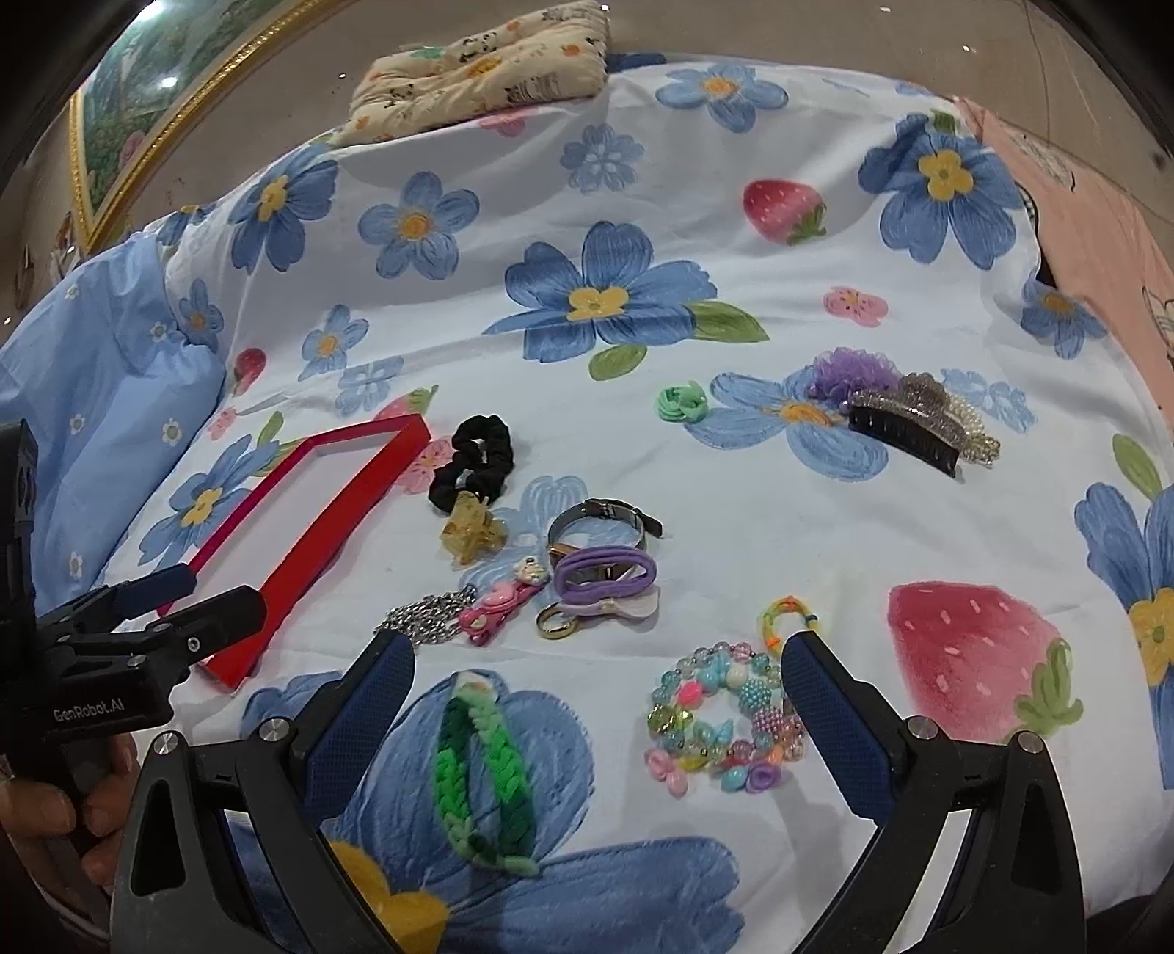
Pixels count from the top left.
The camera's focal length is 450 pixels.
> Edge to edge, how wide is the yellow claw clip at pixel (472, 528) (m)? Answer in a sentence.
The width across the yellow claw clip at pixel (472, 528) works out to 0.036 m.
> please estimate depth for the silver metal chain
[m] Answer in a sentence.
In camera coordinates, the silver metal chain has a depth of 0.237 m.
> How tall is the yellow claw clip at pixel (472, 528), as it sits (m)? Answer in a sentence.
In this pose, the height of the yellow claw clip at pixel (472, 528) is 0.018 m.
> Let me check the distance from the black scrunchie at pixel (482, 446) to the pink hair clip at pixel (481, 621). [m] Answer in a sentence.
The distance from the black scrunchie at pixel (482, 446) to the pink hair clip at pixel (481, 621) is 0.163 m.
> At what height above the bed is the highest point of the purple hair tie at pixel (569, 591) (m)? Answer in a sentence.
The top of the purple hair tie at pixel (569, 591) is 0.020 m above the bed.
